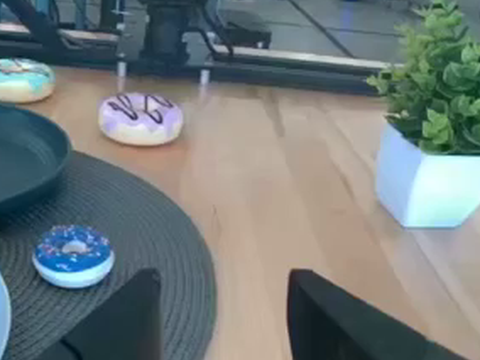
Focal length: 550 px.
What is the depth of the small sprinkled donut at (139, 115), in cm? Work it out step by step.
Physical size ≈ 8.1 cm
Edges: (98, 119), (183, 119)
Apparent size = 183 - 98 = 85 px
Distance = focal length * physical size / apparent size = 550 * 8.1 / 85 = 52.4 cm
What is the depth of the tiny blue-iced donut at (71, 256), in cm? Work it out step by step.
Physical size ≈ 4.8 cm
Edges: (34, 256), (114, 256)
Apparent size = 114 - 34 = 80 px
Distance = focal length * physical size / apparent size = 550 * 4.8 / 80 = 33.0 cm
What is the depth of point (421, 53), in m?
0.399
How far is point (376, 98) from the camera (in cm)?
73.6
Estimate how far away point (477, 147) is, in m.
0.392
